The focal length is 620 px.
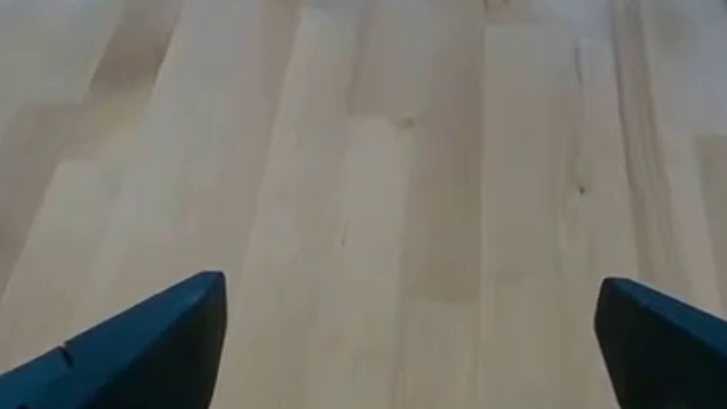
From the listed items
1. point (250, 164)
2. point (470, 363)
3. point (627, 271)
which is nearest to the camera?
point (470, 363)

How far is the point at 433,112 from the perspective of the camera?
436 millimetres

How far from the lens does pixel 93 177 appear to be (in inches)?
16.31

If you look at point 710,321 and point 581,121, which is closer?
point 710,321

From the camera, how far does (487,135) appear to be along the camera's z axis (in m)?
0.426

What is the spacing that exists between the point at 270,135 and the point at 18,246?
17.6 cm

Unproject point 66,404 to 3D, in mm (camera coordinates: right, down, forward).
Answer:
(-30, 20, 62)

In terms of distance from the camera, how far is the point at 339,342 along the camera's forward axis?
0.356 metres

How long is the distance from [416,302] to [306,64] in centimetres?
20.0

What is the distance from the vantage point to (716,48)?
0.464 m

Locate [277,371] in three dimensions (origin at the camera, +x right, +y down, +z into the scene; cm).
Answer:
(-4.8, 9.4, 34.8)

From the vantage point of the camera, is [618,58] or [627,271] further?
[618,58]

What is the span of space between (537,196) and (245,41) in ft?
0.806

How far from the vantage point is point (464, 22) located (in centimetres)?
47.9

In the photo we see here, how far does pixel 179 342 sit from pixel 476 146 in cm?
35.5

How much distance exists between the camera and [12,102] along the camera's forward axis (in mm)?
448

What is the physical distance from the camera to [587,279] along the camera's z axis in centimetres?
37.3

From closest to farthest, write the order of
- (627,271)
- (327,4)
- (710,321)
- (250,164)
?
(710,321) → (627,271) → (250,164) → (327,4)

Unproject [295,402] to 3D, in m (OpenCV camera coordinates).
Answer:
(-0.037, 0.108, 0.339)

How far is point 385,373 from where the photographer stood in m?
0.347

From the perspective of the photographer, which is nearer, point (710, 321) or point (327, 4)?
point (710, 321)

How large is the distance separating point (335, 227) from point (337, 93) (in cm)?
10.8

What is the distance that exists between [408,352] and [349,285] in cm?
5.3
